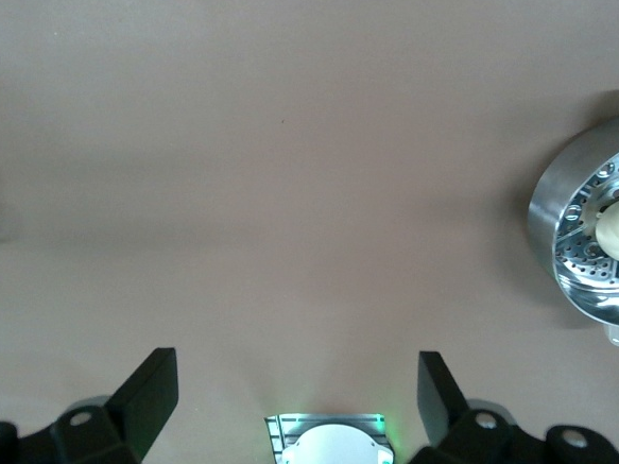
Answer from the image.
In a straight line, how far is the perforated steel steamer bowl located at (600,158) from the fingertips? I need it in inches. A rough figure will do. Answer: 15
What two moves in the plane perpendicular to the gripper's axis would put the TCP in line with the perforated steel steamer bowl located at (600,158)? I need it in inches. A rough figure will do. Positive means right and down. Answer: 11, -3
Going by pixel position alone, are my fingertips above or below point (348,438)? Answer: above
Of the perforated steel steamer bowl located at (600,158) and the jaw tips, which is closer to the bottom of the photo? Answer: the jaw tips
